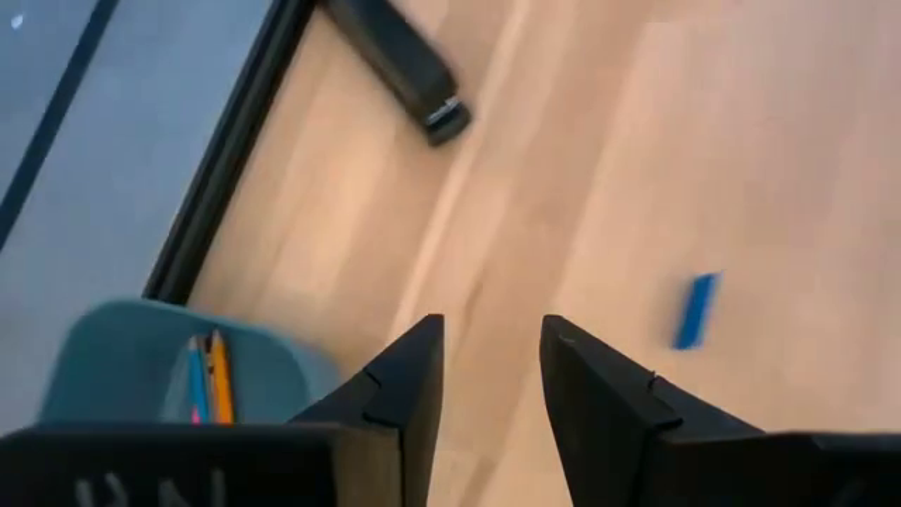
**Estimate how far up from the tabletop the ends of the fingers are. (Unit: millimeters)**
The tips are 189 millimeters up.

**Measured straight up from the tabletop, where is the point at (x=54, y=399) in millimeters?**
It's 76 millimeters up.

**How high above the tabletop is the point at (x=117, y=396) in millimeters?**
Its height is 42 millimeters.

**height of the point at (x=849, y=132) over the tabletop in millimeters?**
Its height is 0 millimeters.

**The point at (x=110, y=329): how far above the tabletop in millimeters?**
Its height is 67 millimeters.

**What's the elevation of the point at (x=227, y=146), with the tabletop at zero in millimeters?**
Its height is 15 millimeters.

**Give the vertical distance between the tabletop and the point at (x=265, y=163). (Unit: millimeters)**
It's 0 millimeters up.

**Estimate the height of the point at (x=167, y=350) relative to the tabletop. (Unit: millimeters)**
It's 23 millimeters up.

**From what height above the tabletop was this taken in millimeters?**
It's 300 millimeters up.

